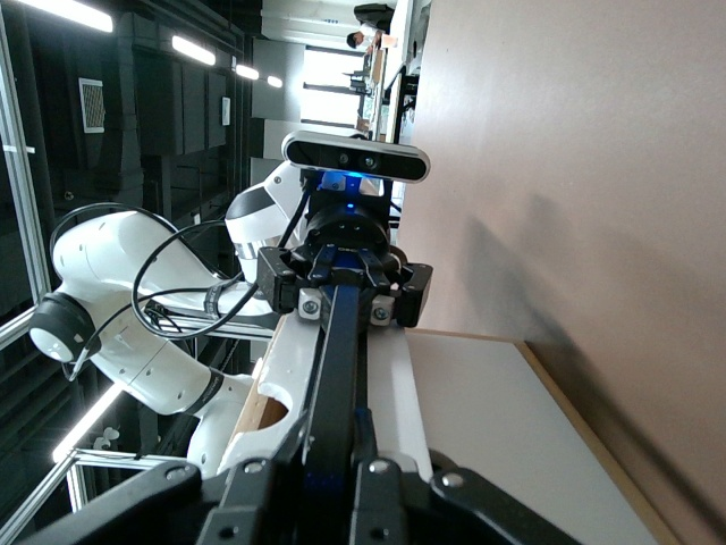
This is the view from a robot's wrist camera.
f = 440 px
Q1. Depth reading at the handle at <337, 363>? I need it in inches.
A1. 6.6 inches

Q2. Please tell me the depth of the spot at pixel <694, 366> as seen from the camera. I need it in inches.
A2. 7.7 inches

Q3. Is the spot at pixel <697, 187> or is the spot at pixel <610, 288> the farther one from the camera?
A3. The spot at pixel <610, 288>

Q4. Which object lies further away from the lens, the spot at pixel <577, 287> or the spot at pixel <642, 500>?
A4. The spot at pixel <577, 287>

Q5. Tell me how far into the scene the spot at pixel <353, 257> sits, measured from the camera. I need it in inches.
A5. 11.9 inches

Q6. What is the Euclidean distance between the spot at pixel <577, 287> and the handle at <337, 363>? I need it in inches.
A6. 8.2 inches

